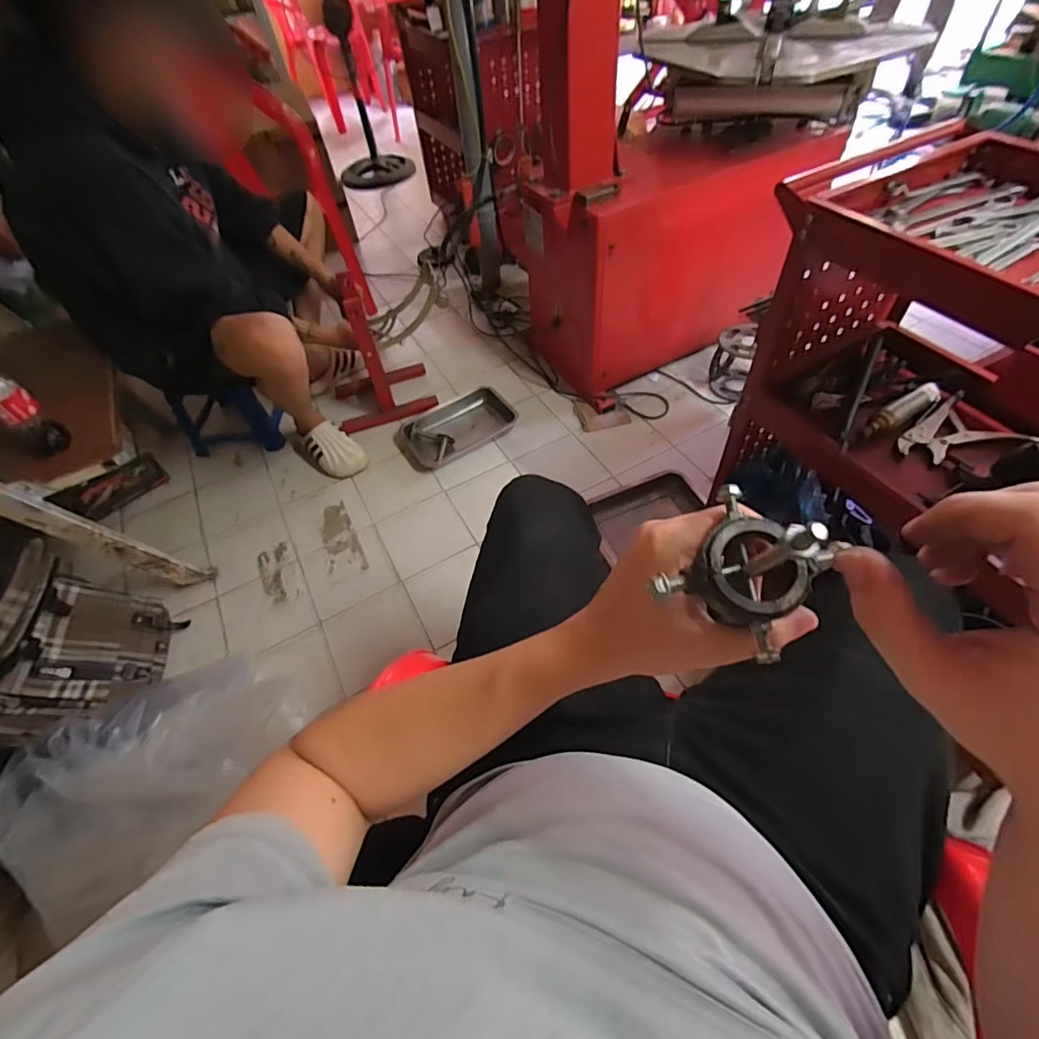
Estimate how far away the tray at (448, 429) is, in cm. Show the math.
Opposite edges: (403, 454), (507, 402)
Physical size ≈ 33.5 cm
Apparent size = √((507 - 403)² + (454 - 402)²) = 116 px
Focal length ≈ 500 px
Depth = focal length · physical size / apparent size = 500 · 33.5 / 116 = 144.4 cm
